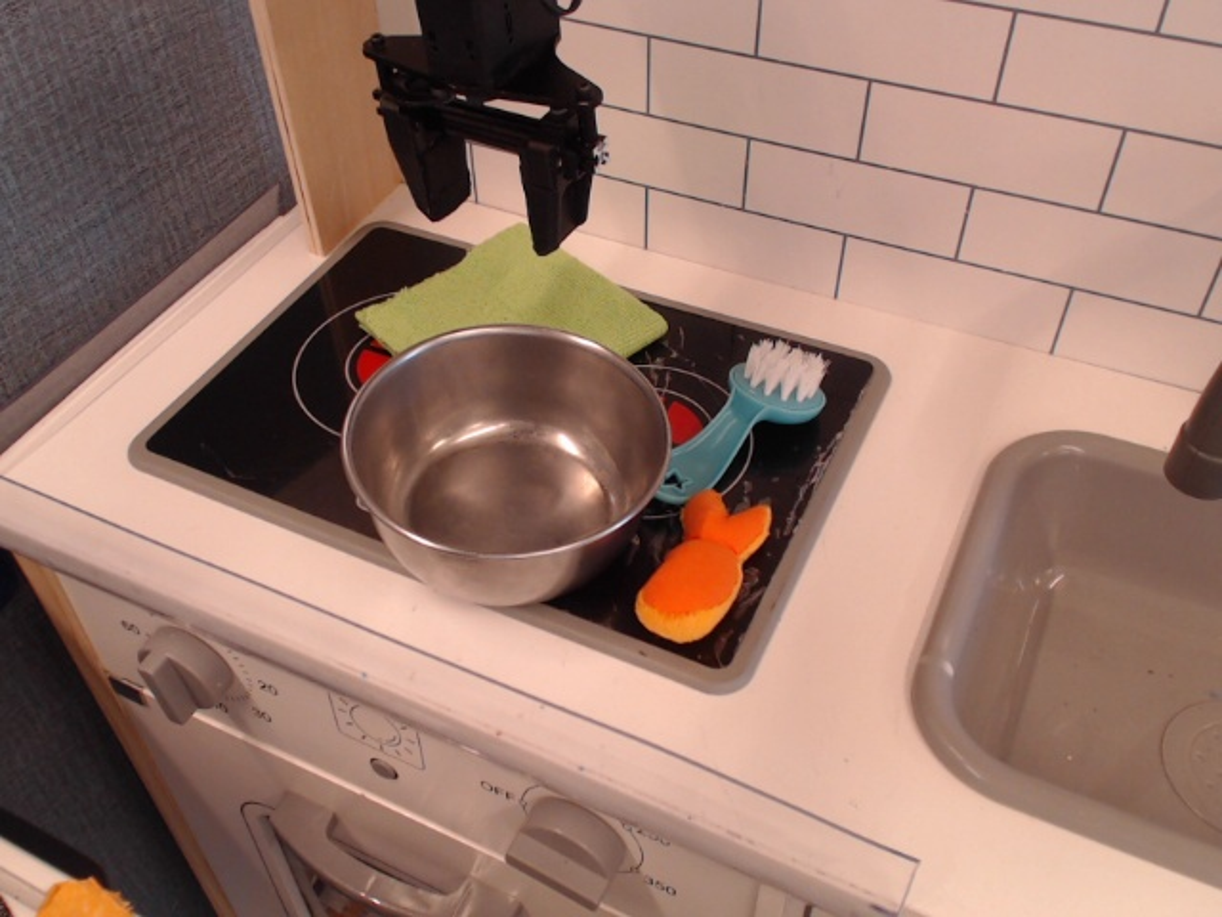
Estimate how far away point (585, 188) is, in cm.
43.8
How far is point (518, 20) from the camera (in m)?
0.401
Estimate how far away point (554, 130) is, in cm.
40.6
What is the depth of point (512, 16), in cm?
39.8
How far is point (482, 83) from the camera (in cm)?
40.1
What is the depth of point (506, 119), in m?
0.423
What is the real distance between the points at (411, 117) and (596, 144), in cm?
7.6
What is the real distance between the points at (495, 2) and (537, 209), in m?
0.072
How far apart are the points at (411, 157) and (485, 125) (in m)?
0.038
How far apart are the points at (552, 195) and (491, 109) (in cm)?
4.4
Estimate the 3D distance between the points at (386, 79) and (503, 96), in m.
0.064
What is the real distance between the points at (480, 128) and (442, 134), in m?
0.035
